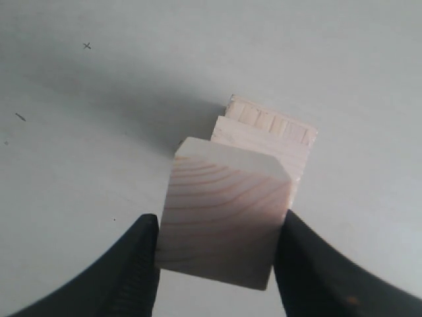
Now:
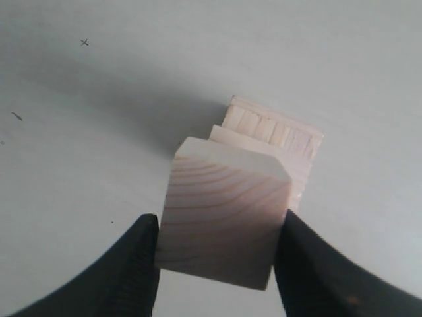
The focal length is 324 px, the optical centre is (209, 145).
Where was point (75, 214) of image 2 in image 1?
[77, 213]
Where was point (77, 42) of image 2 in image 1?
[79, 45]
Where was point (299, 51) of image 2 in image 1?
[293, 53]
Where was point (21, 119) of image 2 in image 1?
[24, 120]
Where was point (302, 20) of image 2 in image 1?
[295, 23]
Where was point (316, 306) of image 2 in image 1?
on the gripper
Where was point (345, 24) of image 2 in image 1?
[337, 28]
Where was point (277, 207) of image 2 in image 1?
moved
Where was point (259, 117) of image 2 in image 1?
[258, 111]
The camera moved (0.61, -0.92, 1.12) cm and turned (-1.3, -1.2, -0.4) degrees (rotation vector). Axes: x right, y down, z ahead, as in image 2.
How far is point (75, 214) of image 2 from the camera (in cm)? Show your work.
Match in image 1: (77, 213)
Lens distortion: small
Corrected for the turn = (77, 213) rotated by (1.3, 1.2, 0.4) degrees = (85, 204)
Disparity in x = 85 - 75 = 10 px
Pixels from centre = 85 - 209 = -124 px
Depth = (focal length * move right - pixels from centre * move ahead) / disparity = (324 * 0.61 - (-124) * 1.12) / 10 = (197.64 - (-138.88)) / 10 = 336.52 / 10 = 33.7 cm
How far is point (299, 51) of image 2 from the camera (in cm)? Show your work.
Match in image 1: (293, 53)
Lens distortion: small
Corrected for the turn = (293, 53) rotated by (1.3, 1.2, 0.4) degrees = (302, 45)
Disparity in y = 45 - 51 = -6 px, too small to triangulate
Depth by eye ~ 33.8 cm
